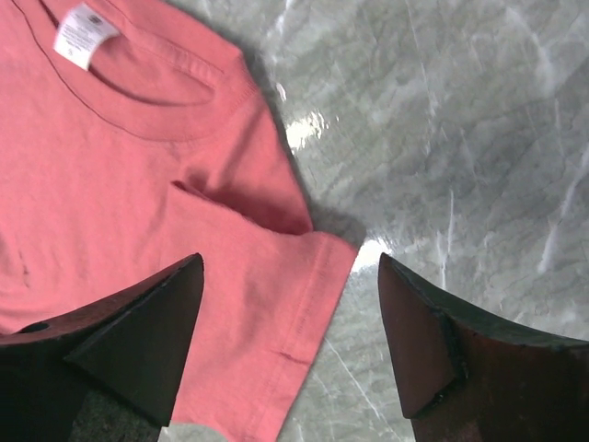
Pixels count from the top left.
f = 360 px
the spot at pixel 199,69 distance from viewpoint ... 7.8 inches
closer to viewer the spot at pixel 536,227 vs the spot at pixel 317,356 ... the spot at pixel 536,227
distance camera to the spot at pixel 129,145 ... 9.0 inches
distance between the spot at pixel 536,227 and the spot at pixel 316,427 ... 7.5 inches
